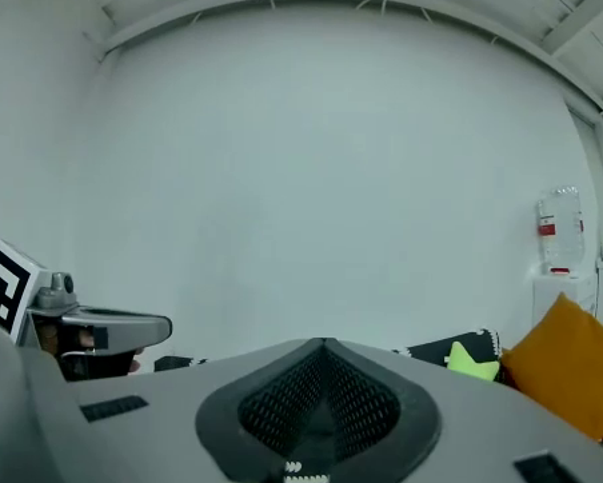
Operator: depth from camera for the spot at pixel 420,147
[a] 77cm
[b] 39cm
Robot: a
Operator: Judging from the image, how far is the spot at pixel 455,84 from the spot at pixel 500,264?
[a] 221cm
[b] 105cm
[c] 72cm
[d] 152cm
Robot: b
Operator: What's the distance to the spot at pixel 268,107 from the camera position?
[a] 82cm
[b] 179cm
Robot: a
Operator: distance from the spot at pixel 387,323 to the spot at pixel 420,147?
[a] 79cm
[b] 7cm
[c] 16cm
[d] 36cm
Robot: a
